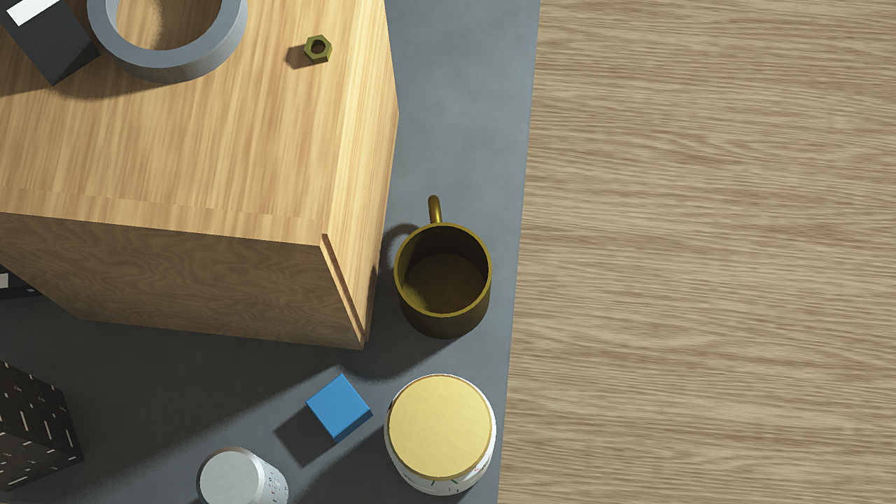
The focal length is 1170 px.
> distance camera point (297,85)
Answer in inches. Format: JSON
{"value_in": 30.1}
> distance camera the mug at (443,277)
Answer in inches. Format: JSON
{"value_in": 42.0}
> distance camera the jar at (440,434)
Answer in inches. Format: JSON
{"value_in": 35.9}
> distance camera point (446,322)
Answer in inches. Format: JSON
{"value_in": 38.9}
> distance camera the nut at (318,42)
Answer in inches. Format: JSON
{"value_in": 30.2}
